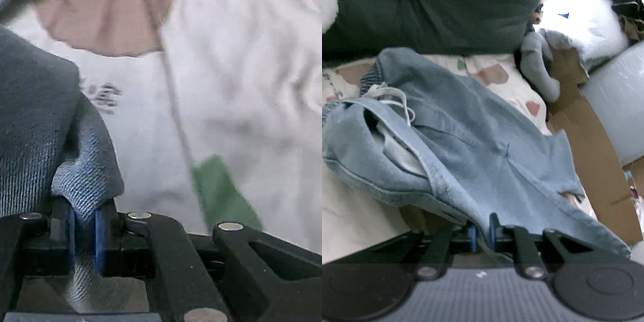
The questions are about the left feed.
**Question:** Say which is more distant from the camera: the spot at pixel (33, 257) or the printed quilt @ (317, 53).
**Answer:** The printed quilt @ (317, 53)

**Question:** distance camera the spot at pixel (251, 32)
Give it in metres.
**Answer:** 0.326 m

**Question:** What distance separates the spot at pixel (79, 16) from the camera in metres?
**Answer:** 0.377 m

**Question:** the camera and the spot at pixel (185, 205) more than 0.5 m apart?
**Answer:** No

